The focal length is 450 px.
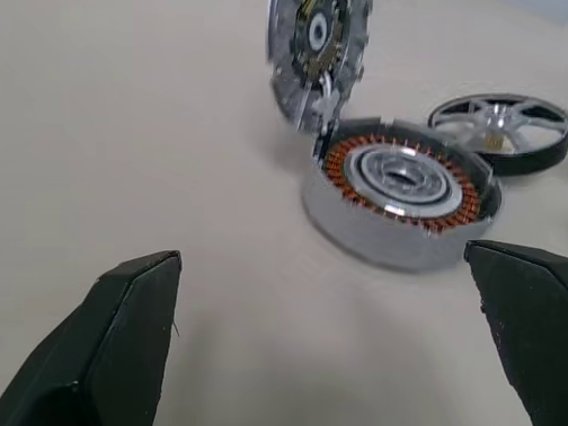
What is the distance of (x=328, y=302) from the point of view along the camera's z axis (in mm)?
178

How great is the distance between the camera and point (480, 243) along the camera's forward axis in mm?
101

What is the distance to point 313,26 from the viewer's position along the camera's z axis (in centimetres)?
20.0

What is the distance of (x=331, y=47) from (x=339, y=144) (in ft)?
0.16

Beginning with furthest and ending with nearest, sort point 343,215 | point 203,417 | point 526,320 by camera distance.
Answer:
1. point 343,215
2. point 203,417
3. point 526,320

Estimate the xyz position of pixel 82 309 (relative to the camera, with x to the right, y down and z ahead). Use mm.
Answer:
(-33, 16, 71)

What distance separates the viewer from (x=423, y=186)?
21.3 centimetres

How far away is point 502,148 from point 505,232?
57 mm

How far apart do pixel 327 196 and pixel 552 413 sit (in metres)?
0.13

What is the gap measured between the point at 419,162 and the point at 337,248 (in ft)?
0.22

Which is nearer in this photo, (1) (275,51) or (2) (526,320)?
(2) (526,320)

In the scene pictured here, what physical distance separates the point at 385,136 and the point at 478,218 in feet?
0.22

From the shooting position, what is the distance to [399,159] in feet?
0.74

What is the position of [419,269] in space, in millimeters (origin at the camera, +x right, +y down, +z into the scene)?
(60, 26, 196)

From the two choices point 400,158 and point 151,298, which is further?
point 400,158

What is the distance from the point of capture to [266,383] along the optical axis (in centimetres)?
14.8

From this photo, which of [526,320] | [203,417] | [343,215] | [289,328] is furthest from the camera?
[343,215]

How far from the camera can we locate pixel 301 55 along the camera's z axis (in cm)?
19.6

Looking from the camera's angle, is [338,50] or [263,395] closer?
[263,395]

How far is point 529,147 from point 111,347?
0.868 feet

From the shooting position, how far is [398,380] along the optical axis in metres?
0.16

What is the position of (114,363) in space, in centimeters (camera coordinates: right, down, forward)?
(-2.6, 2.3, 6.6)

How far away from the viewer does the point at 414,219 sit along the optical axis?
0.635 ft
